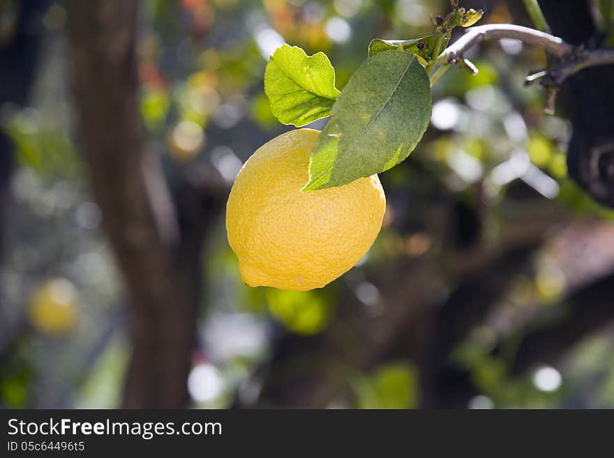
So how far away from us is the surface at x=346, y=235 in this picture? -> Around 470 mm.
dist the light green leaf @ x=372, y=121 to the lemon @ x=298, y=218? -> Around 69 mm.
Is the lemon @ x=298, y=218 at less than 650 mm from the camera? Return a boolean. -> True
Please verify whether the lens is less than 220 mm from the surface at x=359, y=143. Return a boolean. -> False
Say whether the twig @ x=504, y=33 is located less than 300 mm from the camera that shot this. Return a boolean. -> False
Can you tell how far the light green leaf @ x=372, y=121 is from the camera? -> Around 417 mm.
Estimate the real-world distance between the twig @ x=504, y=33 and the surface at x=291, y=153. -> Around 104 mm.
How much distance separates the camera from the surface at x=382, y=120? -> Around 417 mm.
